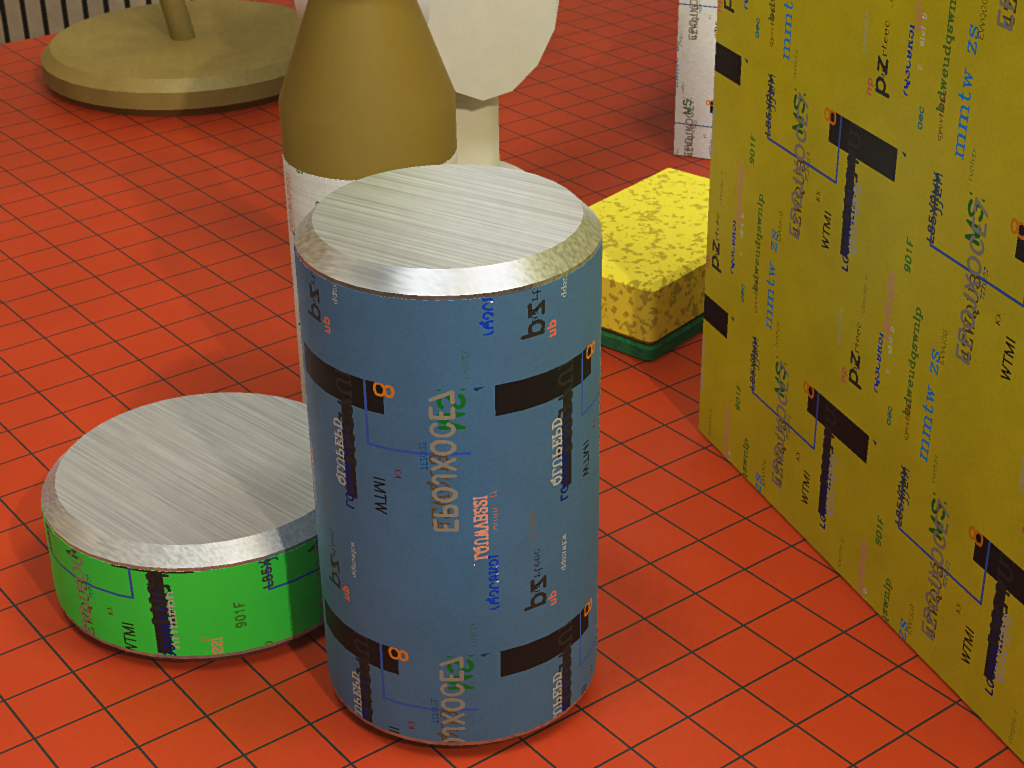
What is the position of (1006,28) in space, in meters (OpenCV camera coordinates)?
(0.100, -0.072, 0.343)

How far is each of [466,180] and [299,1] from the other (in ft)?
0.73

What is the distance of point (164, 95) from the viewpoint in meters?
0.78

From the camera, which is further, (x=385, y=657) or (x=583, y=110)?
(x=583, y=110)

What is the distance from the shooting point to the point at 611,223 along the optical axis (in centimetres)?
59.6

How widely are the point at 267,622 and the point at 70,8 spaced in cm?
305.1

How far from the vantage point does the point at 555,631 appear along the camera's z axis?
38.4 centimetres

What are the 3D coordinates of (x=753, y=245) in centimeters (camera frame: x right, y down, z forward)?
(6.6, -3.8, 46.5)

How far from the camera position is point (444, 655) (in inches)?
14.83

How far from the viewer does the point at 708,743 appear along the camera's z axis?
1.294 ft

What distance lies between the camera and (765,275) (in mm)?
462

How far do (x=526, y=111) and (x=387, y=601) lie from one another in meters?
0.45

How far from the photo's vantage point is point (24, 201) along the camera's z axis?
2.285 feet

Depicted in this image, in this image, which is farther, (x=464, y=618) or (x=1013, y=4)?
(x=464, y=618)

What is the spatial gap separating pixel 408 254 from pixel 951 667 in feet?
0.56

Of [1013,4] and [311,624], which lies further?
[311,624]

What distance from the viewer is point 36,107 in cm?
80.1
